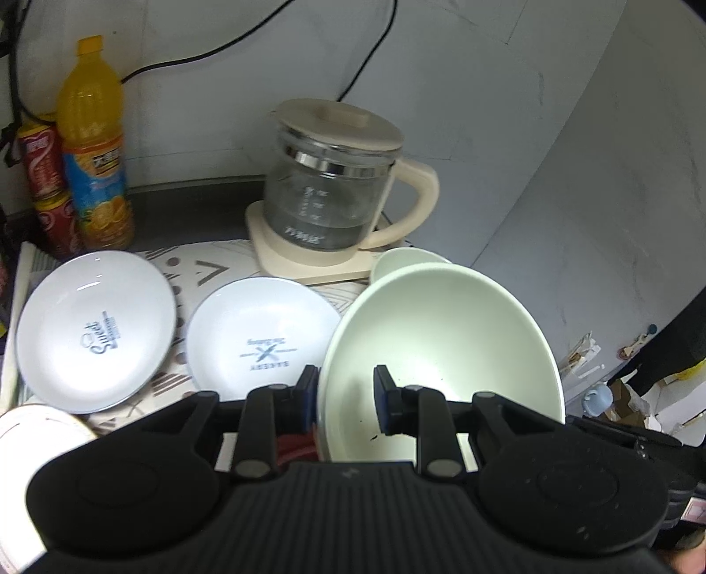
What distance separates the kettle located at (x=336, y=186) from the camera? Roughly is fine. Its depth is about 34 cm.
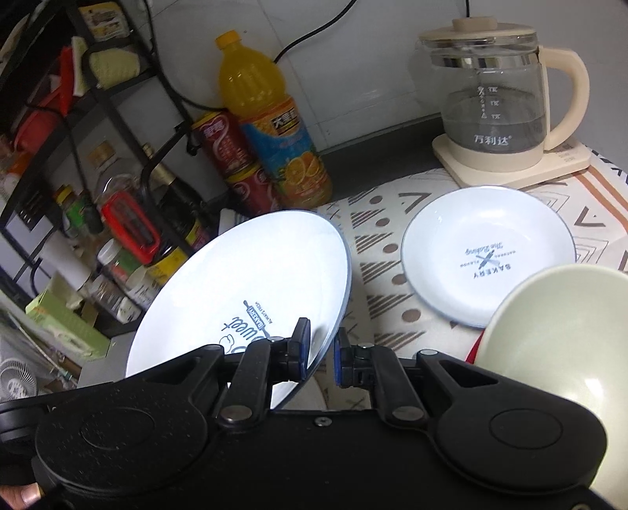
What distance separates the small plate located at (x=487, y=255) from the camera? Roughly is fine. Its depth is about 27 cm.
